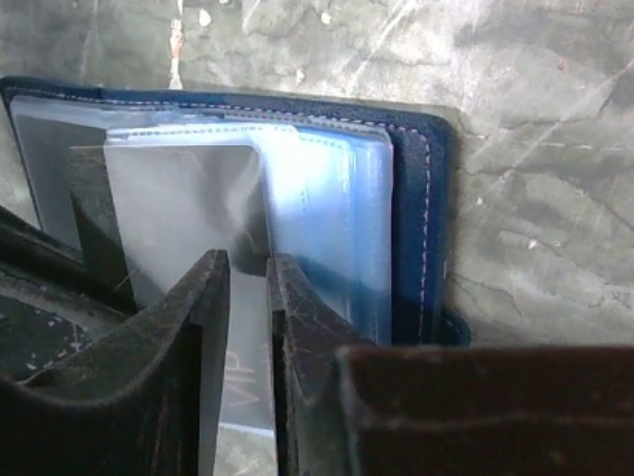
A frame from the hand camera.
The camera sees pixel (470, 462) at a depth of 33 mm.
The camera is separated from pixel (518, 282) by 124 mm.
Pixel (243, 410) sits 182 mm from the camera.
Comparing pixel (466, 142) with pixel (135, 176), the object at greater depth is pixel (135, 176).
